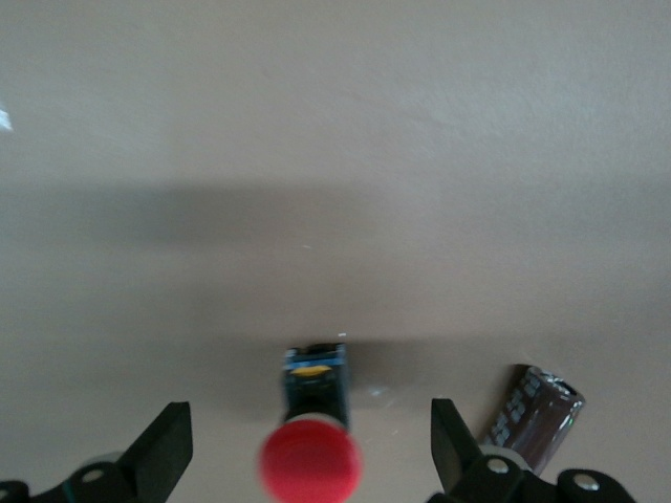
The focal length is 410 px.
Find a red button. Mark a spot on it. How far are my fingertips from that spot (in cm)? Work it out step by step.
Where the fingertips would meet: at (313, 409), depth ≈ 16.4 cm
Red button: at (310, 458), depth ≈ 14.7 cm
Ahead = object depth − fingertip depth = 14.7 − 16.4 = -1.7 cm
Right of the fingertips ≈ 0.0 cm
Down from the fingertips ≈ 1.1 cm
Total distance = √(ahead² + right² + down²) = √((-1.7)² + 0.0² + 1.1²) = 2.0 cm
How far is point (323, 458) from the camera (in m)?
0.147
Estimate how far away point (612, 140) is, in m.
0.196
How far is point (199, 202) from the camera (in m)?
0.202
